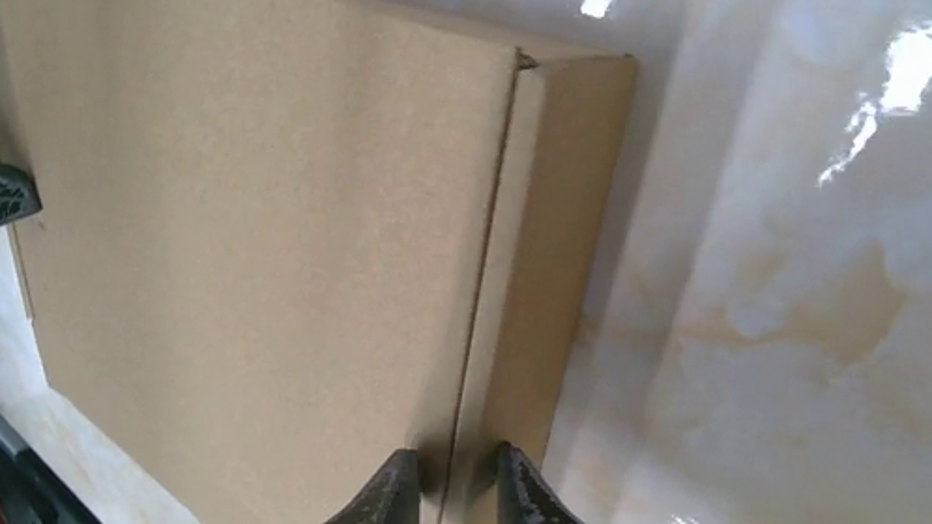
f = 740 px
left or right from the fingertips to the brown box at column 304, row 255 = Left.
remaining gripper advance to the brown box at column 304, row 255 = 3.3 cm.
